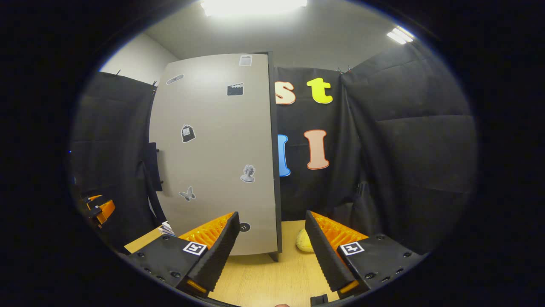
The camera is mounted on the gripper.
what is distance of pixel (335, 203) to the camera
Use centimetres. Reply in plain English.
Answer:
The camera is separated from pixel (335, 203) by 90.2 centimeters.
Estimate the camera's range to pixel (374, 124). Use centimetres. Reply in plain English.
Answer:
From where the picture was taken, pixel (374, 124) is about 66.7 centimeters away.
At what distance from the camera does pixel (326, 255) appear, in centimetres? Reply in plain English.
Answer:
The depth of pixel (326, 255) is 7.1 centimeters.
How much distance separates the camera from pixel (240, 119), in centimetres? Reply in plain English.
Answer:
The distance between the camera and pixel (240, 119) comes out to 33.7 centimeters.
